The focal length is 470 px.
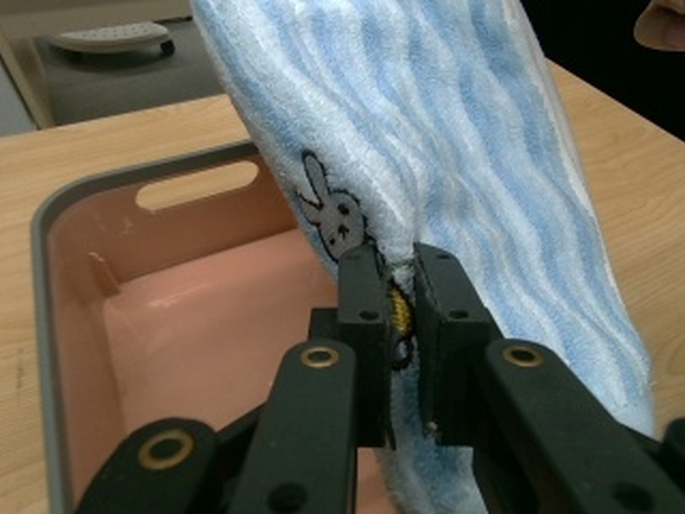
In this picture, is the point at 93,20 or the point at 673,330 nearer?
the point at 673,330

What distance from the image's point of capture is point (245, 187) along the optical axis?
13.30 inches

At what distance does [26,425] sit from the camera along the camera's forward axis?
271 millimetres

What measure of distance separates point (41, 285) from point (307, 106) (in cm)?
18.1

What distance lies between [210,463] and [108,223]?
0.29 metres

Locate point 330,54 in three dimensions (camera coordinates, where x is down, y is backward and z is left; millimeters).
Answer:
(-64, -148, 4)

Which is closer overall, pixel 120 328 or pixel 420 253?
pixel 420 253

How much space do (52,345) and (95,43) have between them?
180.0 centimetres

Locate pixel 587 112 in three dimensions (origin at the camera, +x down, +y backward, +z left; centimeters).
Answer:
(-16.9, -53.8, -28.7)

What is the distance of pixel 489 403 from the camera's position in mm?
70

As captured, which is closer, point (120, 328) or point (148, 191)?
point (120, 328)

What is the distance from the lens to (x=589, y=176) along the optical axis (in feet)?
1.49

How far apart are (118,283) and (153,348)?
62 millimetres

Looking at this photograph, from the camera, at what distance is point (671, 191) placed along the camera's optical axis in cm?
44.4

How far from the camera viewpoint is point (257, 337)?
1.027 feet

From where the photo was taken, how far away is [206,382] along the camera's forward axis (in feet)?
0.95

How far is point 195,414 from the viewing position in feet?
0.91

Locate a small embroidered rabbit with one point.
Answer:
[330, 215]
